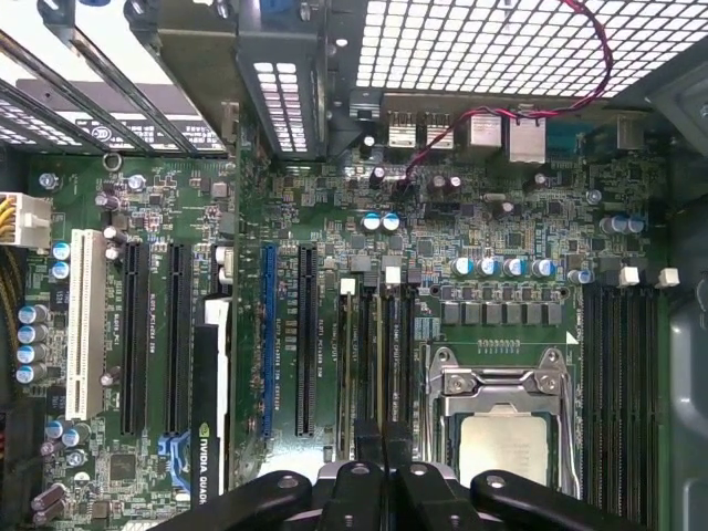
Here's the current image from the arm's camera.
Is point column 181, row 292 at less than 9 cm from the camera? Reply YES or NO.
NO
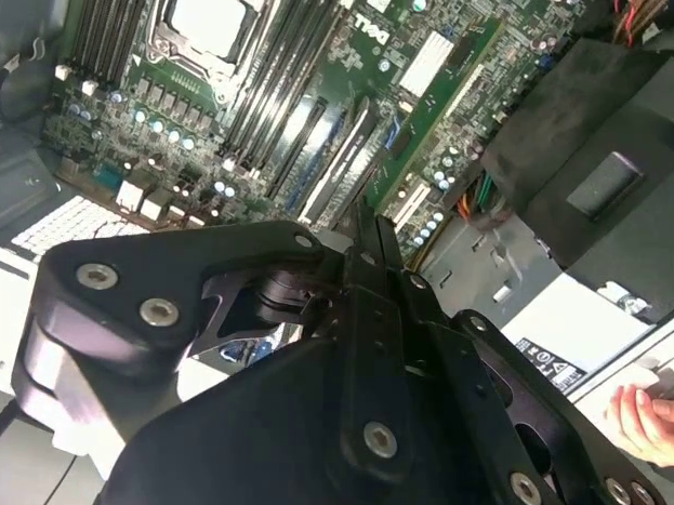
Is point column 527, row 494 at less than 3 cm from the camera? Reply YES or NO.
NO
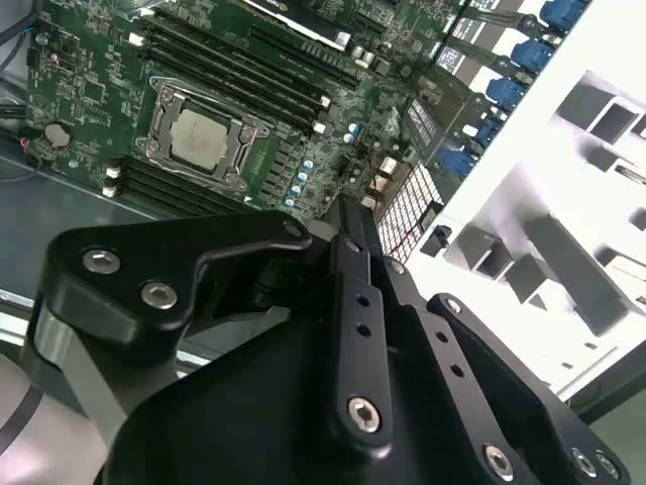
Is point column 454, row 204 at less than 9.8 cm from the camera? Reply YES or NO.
NO
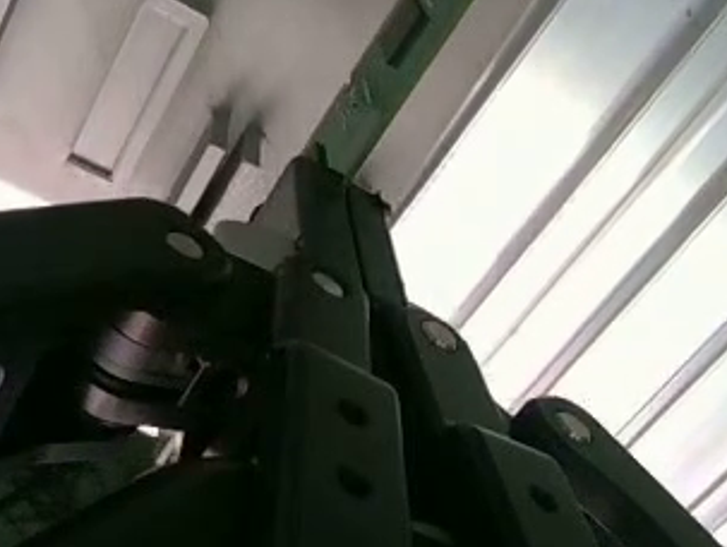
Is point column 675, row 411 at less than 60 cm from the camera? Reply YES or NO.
YES
